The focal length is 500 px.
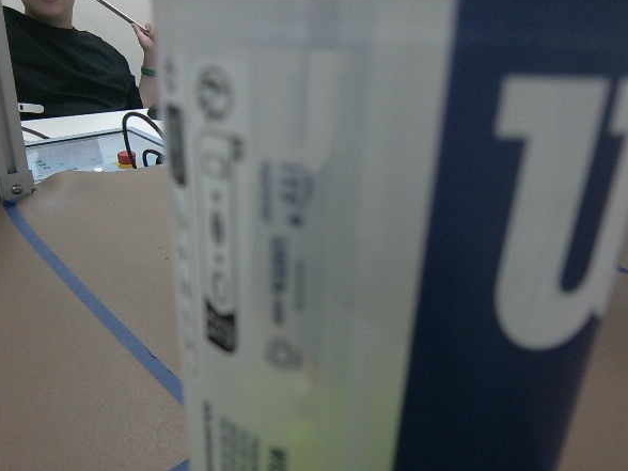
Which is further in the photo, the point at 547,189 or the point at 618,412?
the point at 618,412

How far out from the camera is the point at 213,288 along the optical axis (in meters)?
0.080

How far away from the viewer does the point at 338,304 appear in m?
0.070

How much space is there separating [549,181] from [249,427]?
0.062 m

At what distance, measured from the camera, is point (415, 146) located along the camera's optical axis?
0.203ft

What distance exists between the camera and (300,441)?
0.261ft

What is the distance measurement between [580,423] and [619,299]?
0.174 m

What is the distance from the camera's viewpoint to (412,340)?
0.069m

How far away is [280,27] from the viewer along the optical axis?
0.062m

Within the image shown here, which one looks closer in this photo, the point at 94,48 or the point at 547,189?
the point at 547,189

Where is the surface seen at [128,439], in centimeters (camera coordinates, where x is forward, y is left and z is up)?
(24.8, 9.3, -10.3)

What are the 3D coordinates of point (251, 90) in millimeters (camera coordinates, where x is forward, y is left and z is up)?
(66, 8, 19)

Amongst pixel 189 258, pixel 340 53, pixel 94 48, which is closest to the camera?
pixel 340 53

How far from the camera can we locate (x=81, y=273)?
1.242ft

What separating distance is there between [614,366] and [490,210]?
1.108ft

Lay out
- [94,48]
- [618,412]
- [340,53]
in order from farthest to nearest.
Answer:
[94,48] > [618,412] > [340,53]

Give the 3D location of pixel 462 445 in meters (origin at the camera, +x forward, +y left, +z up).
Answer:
(0.077, -0.023, -0.033)

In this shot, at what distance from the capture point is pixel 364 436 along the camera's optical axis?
2.96 inches

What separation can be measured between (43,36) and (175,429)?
136.7 cm

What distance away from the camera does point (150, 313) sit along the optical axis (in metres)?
0.342

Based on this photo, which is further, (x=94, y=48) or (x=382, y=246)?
(x=94, y=48)

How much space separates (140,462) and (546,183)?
23.5 cm

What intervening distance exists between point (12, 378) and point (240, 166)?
0.277 meters
